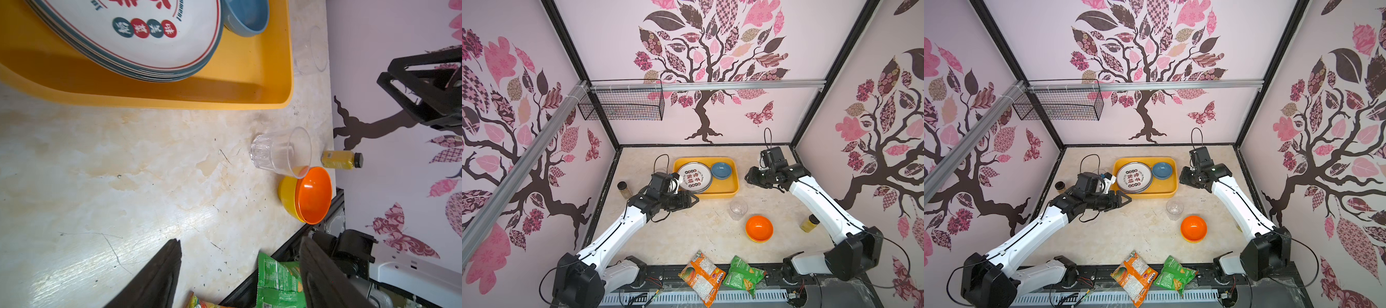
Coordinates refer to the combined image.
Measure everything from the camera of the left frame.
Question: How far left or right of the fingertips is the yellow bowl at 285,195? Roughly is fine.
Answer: Around 4 inches right.

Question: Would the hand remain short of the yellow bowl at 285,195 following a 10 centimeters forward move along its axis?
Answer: Yes.

